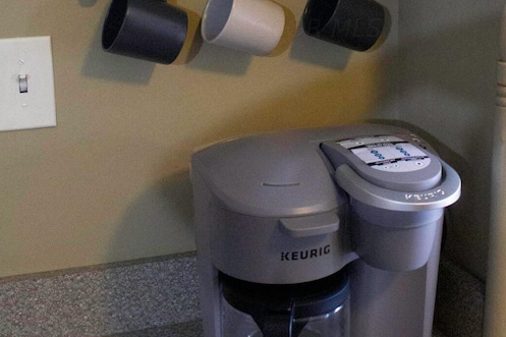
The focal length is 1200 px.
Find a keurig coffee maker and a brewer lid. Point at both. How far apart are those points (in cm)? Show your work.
Keurig coffee maker: at (323, 280), depth ≈ 149.7 cm
Brewer lid: at (268, 175), depth ≈ 148.9 cm
Offset in the image plane ≈ 14.9 cm
Depth offset = 149.7 − 148.9 = 0.8 cm
Total distance = √(offset in the image plane² + depth offset²) = √(14.9² + 0.8²) = 14.9 cm
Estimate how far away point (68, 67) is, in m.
1.641
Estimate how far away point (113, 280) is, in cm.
168.0
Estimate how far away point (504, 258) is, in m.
1.577
